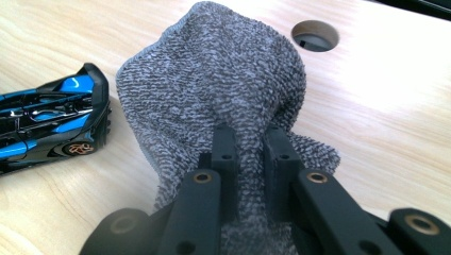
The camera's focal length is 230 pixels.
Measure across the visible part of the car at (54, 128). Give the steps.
Physical size ≈ 6.4 cm
Opposite edges: (44, 84), (61, 158)
Apparent size = √((61 − 44)² + (158 − 84)²) = 76 px
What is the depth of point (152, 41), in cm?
25.1
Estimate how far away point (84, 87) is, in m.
0.19
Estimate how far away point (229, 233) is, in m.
0.08
